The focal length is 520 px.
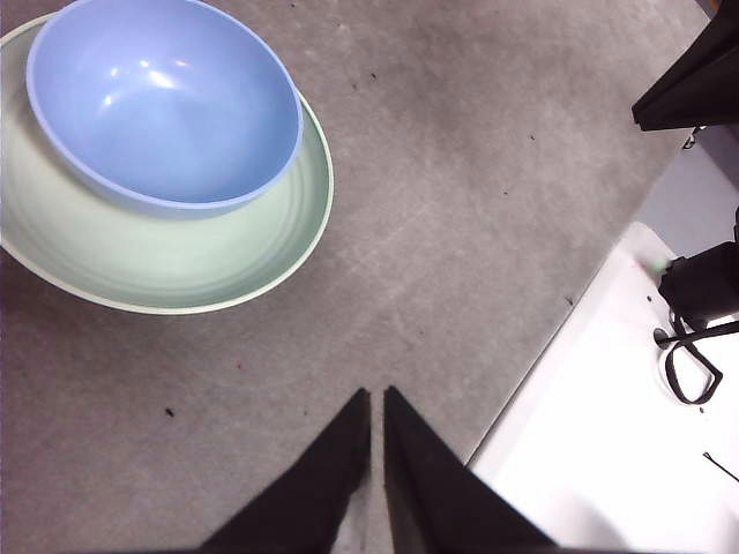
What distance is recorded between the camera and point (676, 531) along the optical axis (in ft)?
1.352

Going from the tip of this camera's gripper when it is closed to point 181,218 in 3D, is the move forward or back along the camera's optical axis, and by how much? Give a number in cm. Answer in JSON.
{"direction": "forward", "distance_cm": 14.8}

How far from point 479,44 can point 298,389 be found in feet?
1.261

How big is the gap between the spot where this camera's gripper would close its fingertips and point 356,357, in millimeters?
217

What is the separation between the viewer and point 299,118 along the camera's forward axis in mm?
302

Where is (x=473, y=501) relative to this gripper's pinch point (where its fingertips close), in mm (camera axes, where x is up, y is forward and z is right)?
(-3, -47, 13)

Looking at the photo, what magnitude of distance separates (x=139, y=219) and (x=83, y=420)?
0.106 m

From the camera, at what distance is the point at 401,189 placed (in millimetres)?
403

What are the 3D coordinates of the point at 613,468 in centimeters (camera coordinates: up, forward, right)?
(-14.6, 40.4, 18.1)

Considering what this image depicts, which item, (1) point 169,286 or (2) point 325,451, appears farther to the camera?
(1) point 169,286

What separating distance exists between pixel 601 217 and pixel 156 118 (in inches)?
15.65

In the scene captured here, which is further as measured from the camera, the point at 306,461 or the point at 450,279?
the point at 450,279

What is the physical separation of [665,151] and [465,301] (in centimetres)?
37.1

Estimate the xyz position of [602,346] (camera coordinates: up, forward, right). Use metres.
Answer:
(-0.058, 0.444, 0.189)

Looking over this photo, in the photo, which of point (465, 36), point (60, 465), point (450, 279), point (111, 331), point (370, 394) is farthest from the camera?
point (465, 36)

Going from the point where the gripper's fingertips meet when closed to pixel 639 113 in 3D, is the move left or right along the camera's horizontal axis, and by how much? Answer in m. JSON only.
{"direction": "right", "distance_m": 0.142}

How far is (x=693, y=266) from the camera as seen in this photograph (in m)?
0.495

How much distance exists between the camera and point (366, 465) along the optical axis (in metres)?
0.108

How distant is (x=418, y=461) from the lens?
8.7 cm

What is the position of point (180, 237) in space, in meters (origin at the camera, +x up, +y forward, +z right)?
(0.023, 0.293, -0.110)

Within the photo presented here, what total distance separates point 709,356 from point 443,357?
12.03 inches

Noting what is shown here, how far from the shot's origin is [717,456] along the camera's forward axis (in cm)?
46.4

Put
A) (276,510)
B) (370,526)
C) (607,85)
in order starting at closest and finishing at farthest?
(276,510) < (370,526) < (607,85)

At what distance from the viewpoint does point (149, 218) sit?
0.943 feet

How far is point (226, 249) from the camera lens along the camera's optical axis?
0.989 feet

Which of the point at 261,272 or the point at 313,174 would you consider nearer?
the point at 261,272

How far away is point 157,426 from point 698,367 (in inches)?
18.44
